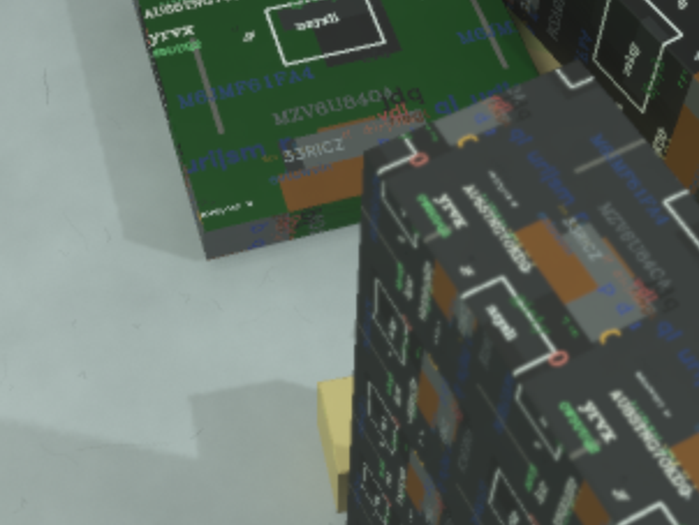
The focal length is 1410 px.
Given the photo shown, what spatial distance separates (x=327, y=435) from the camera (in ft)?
1.830

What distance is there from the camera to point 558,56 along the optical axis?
69.2cm

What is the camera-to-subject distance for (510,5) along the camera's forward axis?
711 mm

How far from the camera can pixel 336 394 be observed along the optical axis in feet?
1.829

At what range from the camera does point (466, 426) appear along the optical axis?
333 mm

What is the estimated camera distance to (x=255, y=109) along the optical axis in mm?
646
